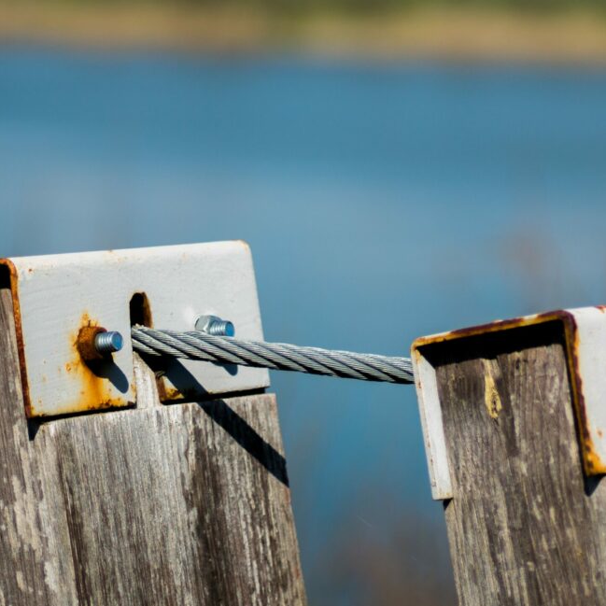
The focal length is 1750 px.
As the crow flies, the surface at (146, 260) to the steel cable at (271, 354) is 0.13 meters.
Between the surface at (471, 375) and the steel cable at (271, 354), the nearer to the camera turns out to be the surface at (471, 375).
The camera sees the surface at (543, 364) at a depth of 1.16 meters.
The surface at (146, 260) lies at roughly 1.44 meters from the camera.
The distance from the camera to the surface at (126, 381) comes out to 1.41 meters.
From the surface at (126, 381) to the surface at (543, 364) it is 0.40 meters.
